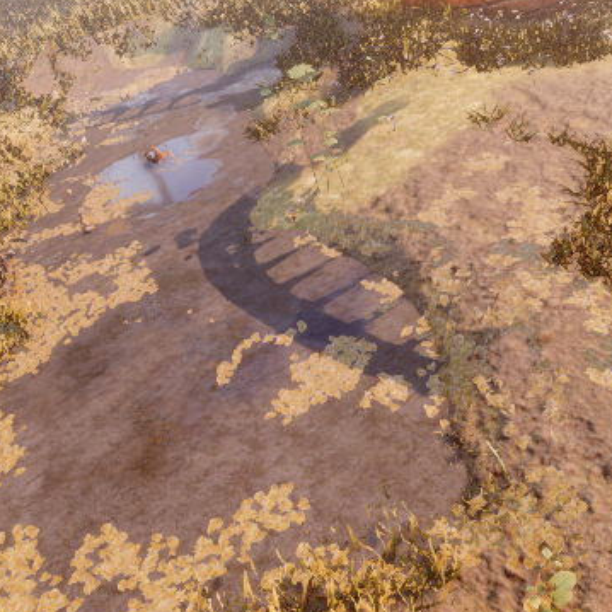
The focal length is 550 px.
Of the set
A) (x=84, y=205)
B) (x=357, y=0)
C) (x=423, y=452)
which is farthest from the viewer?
(x=357, y=0)

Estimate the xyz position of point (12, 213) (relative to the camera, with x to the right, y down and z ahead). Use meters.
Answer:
(-8.39, -2.59, 16.43)

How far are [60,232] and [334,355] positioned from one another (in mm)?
9571

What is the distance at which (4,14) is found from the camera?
43.4m

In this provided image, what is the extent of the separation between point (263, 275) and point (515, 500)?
623cm

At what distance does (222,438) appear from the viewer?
23.5 ft

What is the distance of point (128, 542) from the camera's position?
6.29m

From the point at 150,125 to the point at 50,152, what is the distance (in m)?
3.44

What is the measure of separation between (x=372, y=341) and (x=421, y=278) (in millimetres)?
1342

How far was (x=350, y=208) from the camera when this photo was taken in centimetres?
1059

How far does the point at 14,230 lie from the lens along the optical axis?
15246mm

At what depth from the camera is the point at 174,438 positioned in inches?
292

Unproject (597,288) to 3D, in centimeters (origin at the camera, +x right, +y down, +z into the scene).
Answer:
(368, -20, 669)

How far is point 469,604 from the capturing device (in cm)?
464

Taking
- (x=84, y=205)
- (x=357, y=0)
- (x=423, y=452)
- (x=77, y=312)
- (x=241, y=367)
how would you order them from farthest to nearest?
1. (x=357, y=0)
2. (x=84, y=205)
3. (x=77, y=312)
4. (x=241, y=367)
5. (x=423, y=452)

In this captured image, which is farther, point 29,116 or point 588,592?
point 29,116

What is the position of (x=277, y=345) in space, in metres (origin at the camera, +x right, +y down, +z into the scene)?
(-0.43, 0.63, 8.40)

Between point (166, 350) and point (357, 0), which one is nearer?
point (166, 350)

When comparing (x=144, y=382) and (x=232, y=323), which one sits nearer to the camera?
(x=144, y=382)

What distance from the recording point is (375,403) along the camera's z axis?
692 cm

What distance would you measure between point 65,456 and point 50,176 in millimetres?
13202

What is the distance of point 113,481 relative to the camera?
7119mm

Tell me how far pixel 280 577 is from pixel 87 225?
35.5 feet
